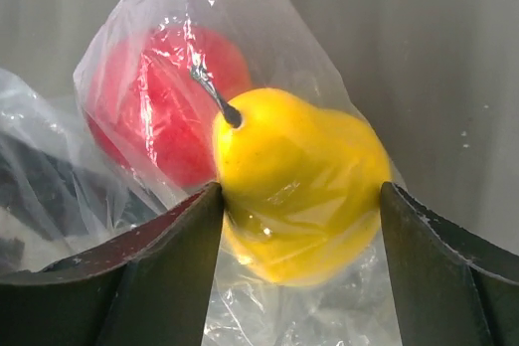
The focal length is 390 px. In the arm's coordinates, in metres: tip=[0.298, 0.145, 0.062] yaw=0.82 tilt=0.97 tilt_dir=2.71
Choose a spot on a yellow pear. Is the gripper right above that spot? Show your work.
Yellow pear: pixel (296, 180)
Where the gripper would land: (302, 191)
Error right in the image ~ 0.003 m
Error up in the image ~ 0.006 m
Image right, in the arm's axes = (cos(yaw), sin(yaw)) = (cos(0.82), sin(0.82)) = (0.682, 0.731)
Image up, in the arm's axes = (-sin(yaw), cos(yaw)) = (-0.731, 0.682)
Move = error right * image right + error up * image up = 0.003 * (0.682, 0.731) + 0.006 * (-0.731, 0.682) = (-0.002, 0.006) m
Target = tip + move = (0.298, 0.145) + (-0.002, 0.006) = (0.296, 0.151) m
Length of the move = sqrt((-0.002)**2 + 0.006**2) = 0.006 m
Lined up (within 0.02 m)? 0.006 < 0.02, so yes
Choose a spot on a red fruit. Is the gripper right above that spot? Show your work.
Red fruit: pixel (163, 110)
Where the gripper would land: (302, 191)
Error right in the image ~ -0.060 m
Error up in the image ~ 0.032 m
Image right, in the arm's axes = (cos(yaw), sin(yaw)) = (cos(0.82), sin(0.82)) = (0.682, 0.731)
Image up, in the arm's axes = (-sin(yaw), cos(yaw)) = (-0.731, 0.682)
Move = error right * image right + error up * image up = -0.060 * (0.682, 0.731) + 0.032 * (-0.731, 0.682) = (-0.064, -0.022) m
Target = tip + move = (0.298, 0.145) + (-0.064, -0.022) = (0.234, 0.123) m
Length of the move = sqrt((-0.064)**2 + (-0.022)**2) = 0.068 m
Lined up (within 0.02 m)? 0.068 >= 0.02, so no
